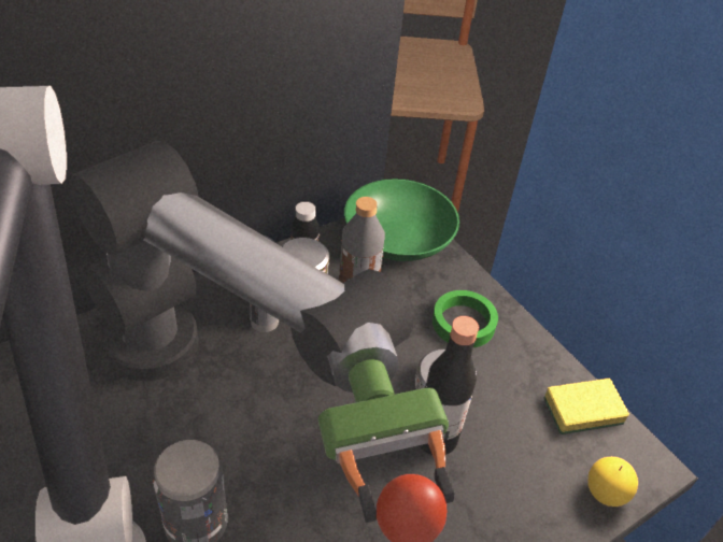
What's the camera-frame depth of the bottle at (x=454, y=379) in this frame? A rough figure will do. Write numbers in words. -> Eighty-nine centimetres.
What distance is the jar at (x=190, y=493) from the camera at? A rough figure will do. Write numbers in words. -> Seventy-nine centimetres.
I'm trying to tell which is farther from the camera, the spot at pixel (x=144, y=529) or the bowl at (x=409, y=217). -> The bowl at (x=409, y=217).
